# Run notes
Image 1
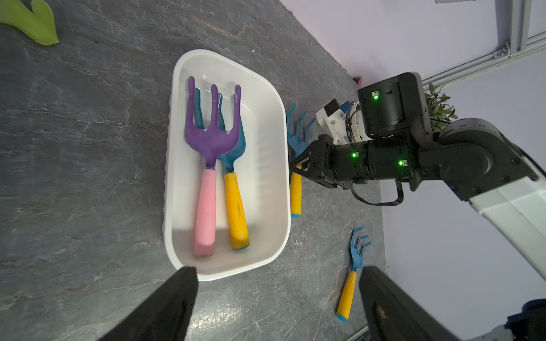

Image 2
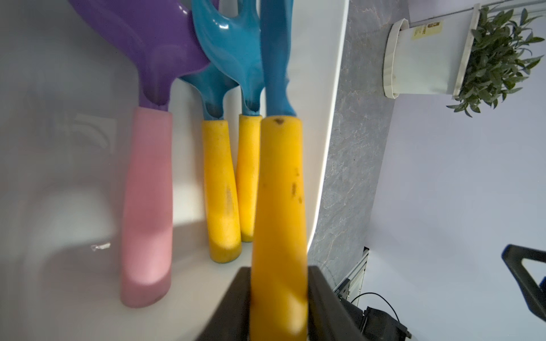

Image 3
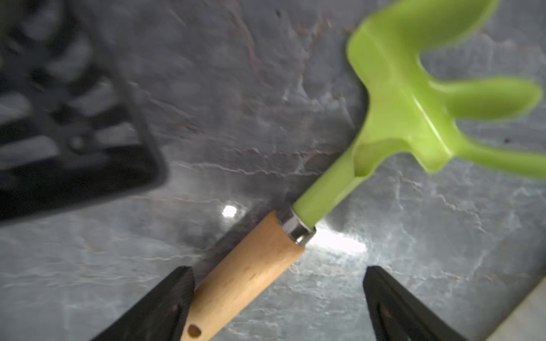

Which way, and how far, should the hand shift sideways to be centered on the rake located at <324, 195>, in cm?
right 2.1

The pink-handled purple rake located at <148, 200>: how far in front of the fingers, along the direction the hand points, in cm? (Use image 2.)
1.8

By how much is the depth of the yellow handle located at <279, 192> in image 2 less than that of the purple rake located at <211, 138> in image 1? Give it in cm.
18.9

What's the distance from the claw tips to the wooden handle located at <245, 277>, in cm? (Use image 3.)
1.8

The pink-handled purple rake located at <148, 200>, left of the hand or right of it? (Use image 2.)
left

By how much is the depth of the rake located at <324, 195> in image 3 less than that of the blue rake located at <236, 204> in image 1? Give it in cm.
18.9

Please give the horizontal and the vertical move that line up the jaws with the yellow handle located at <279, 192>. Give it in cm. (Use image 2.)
right 0.1 / up 4.9

